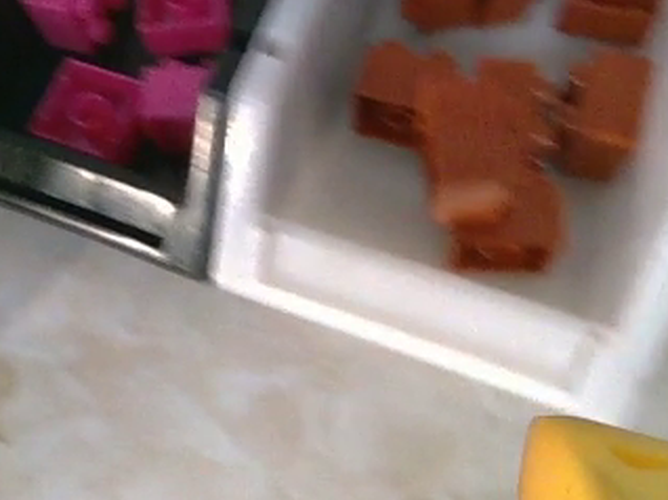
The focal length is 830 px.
If the fingers spread to 0.4 in, is the orange-brown brick @ x=608, y=87 too wide for them?
A: No B: Yes

B

Would the orange-brown brick @ x=608, y=87 have to shift to the right or to the left to be centred horizontally in the shot?
A: left B: right

A

